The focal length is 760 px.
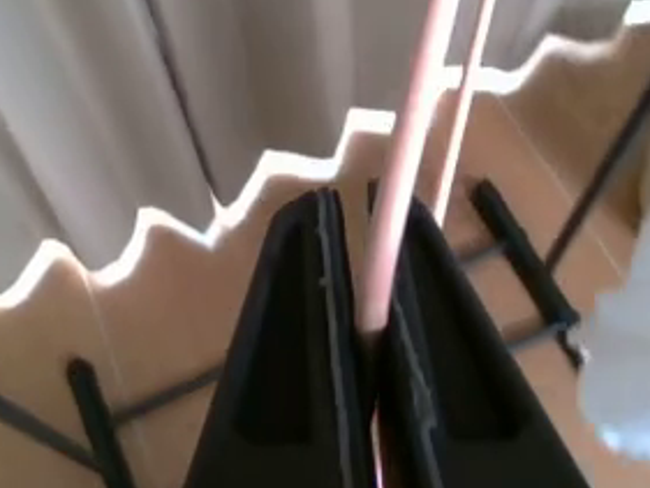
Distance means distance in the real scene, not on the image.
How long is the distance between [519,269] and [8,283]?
860mm

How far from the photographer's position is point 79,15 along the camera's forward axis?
33.96 inches

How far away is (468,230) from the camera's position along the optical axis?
132.6cm

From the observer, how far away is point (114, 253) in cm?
127.9

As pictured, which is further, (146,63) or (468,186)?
(468,186)

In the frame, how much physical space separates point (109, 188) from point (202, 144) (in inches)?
6.66

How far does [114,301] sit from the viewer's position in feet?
4.231

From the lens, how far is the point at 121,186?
1190mm

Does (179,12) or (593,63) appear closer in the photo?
(179,12)

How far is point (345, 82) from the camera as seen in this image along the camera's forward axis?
124.3 cm

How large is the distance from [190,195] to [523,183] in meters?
0.590

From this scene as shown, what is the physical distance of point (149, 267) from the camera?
1.316 m

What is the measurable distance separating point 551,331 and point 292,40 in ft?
2.015

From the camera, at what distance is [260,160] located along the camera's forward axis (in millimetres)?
1328

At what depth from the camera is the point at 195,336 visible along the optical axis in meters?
1.259

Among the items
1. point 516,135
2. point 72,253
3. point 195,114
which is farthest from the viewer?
point 516,135

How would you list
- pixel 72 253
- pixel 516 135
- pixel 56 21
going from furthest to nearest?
pixel 516 135, pixel 72 253, pixel 56 21

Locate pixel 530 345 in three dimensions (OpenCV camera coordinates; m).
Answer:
(0.328, 0.163, 1.224)

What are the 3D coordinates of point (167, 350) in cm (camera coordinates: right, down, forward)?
(-26.4, 17.8, 125.0)

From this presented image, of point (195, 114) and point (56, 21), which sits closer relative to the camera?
point (56, 21)

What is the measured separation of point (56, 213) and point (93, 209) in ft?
0.246

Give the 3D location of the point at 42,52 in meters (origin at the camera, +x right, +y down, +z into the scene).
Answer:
(-0.339, -0.230, 0.889)

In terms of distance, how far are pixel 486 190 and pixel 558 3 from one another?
347 millimetres
